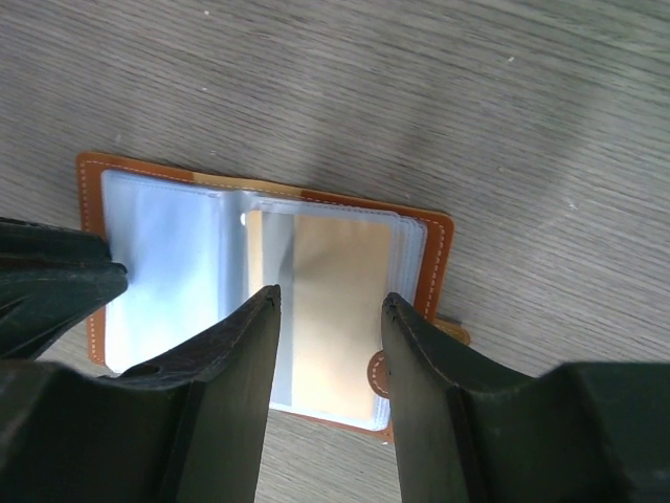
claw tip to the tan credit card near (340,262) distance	16 millimetres.
